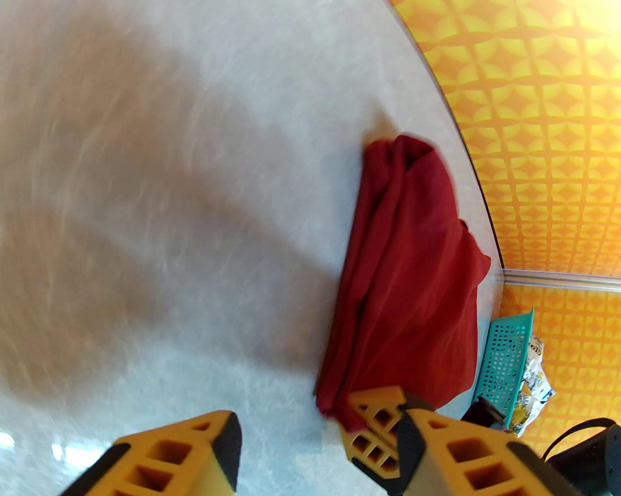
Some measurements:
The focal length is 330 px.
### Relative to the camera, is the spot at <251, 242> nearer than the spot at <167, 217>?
no

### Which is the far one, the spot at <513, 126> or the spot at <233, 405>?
the spot at <513, 126>

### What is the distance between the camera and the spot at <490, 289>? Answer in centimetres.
about 62.4 cm

